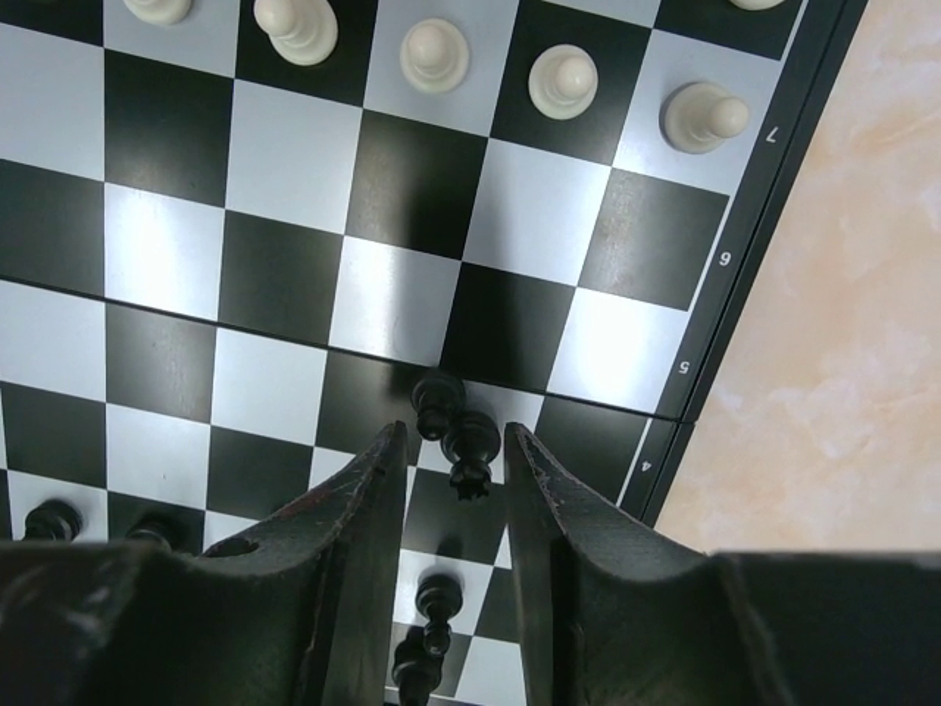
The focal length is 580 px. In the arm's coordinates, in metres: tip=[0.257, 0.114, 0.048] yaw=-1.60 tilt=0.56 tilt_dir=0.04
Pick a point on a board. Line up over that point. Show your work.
Board: at (394, 302)
Going straight down, the gripper lands at: (457, 421)
Error right in the image ~ -0.018 m
Error up in the image ~ 0.031 m
Image right, in the arm's axes = (cos(yaw), sin(yaw)) = (cos(-1.60), sin(-1.60)) = (-0.029, -1.000)
Image up, in the arm's axes = (-sin(yaw), cos(yaw)) = (1.000, -0.029)
Move = error right * image right + error up * image up = -0.018 * (-0.029, -1.000) + 0.031 * (1.000, -0.029) = (0.032, 0.017) m
Target = tip + move = (0.257, 0.114) + (0.032, 0.017) = (0.289, 0.131) m
Length of the move = sqrt(0.032**2 + 0.017**2) = 0.036 m
Lined up before moving (within 0.02 m)? 0.036 >= 0.02, so no
